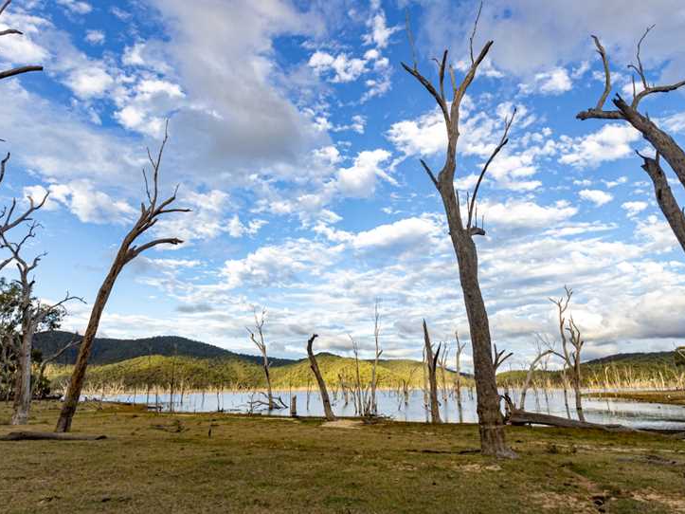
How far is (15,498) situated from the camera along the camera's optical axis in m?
6.15

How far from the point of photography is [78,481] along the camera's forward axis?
7411mm

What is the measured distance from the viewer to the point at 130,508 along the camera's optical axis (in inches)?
230

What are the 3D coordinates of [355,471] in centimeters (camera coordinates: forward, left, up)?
(842, -28, -425)

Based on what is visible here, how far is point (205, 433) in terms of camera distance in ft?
57.0

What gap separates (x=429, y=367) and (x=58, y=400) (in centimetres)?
6495

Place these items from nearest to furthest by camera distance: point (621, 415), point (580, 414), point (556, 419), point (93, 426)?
point (93, 426) → point (556, 419) → point (580, 414) → point (621, 415)

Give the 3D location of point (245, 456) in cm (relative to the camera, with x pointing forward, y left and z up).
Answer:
(1030, 229, -477)

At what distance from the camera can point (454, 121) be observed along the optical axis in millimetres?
12863

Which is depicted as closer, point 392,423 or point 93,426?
point 93,426

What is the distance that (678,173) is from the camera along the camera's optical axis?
10.1 meters

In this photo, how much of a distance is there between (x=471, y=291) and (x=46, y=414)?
3295 centimetres

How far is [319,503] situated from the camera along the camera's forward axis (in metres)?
6.25

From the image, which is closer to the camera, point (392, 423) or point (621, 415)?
point (392, 423)

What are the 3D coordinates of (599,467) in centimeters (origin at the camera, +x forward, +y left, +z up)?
(948, -588, -479)

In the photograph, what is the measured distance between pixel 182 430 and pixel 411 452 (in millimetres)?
11913

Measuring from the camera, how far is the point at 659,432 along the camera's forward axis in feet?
76.1

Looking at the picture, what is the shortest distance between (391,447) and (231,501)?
778cm

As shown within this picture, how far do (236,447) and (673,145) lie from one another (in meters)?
14.3

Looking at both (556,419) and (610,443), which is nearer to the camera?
(610,443)

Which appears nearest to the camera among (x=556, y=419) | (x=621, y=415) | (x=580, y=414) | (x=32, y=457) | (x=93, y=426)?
(x=32, y=457)

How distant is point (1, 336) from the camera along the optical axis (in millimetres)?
36269

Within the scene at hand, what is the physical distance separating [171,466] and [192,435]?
26.3 ft
